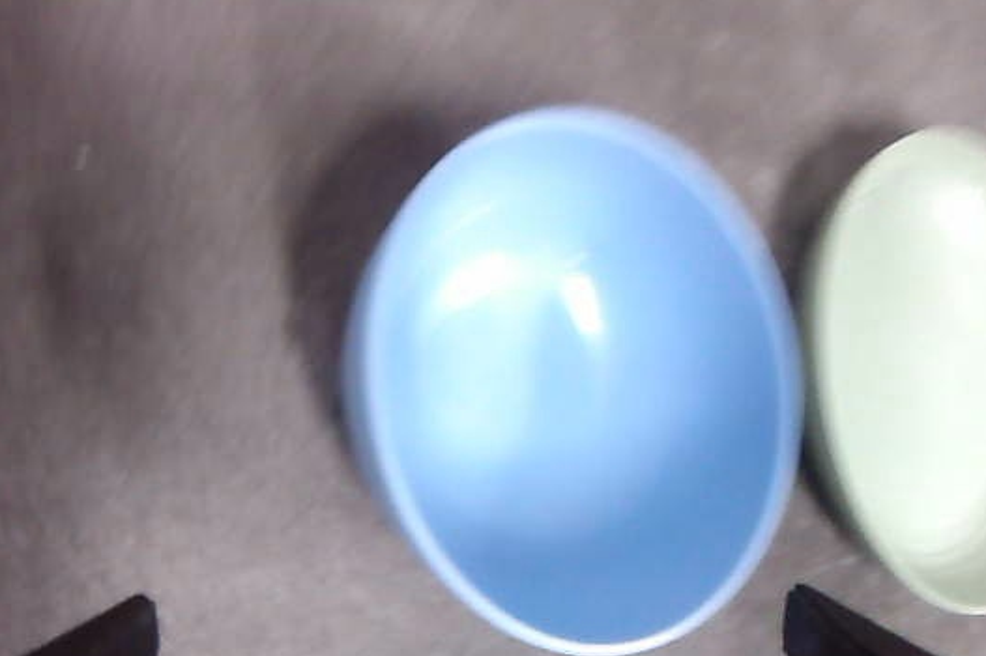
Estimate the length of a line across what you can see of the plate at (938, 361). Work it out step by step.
Real size ≈ 19.3 cm
Opposite edges: (929, 128), (929, 602)
Apparent size = 602 - 128 = 474 px
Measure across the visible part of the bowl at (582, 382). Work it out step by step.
Real size ≈ 13.8 cm
Opposite edges: (431, 170), (732, 596)
Apparent size = √((732 - 431)² + (596 - 170)²) = 522 px
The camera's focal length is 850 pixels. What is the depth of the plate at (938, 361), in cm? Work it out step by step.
Depth = focal length · real size / apparent size = 850 · 19.3 / 474 = 34.6 cm
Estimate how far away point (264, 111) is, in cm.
23.3
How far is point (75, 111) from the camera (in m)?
0.21
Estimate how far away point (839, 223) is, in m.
0.32
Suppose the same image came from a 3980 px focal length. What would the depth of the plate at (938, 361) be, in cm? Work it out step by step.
Depth = focal length · real size / apparent size = 3980 · 19.3 / 474 = 162.1 cm
